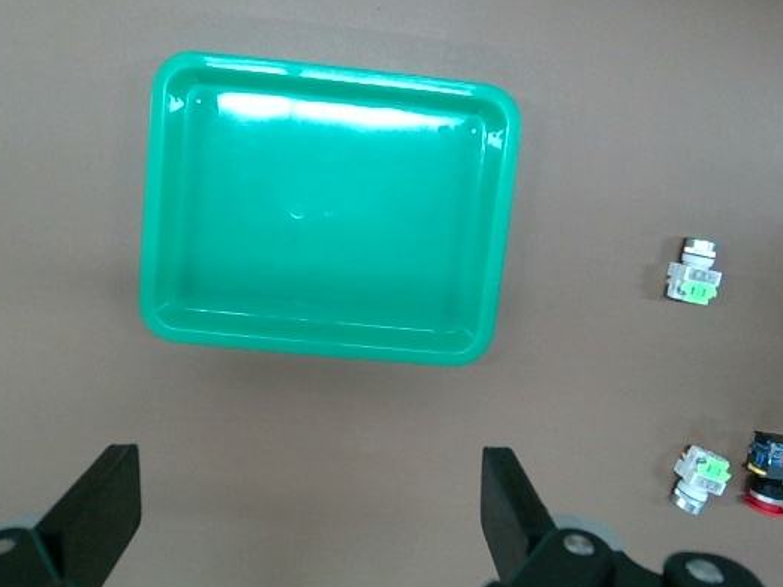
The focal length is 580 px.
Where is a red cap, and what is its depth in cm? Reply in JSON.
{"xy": [765, 506], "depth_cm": 59.4}
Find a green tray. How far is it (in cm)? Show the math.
Location: (315, 234)
Edges: (144, 192), (507, 230)
Size in pixels = sqrt((507 - 144)^2 + (230 - 192)^2) = 365 px
True size: about 33.3 cm
Depth = focal length * true size / size in pixels = 580 * 33.3 / 365 = 52.9 cm
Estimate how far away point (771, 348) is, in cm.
59.7
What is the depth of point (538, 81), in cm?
55.1
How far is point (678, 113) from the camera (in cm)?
56.1
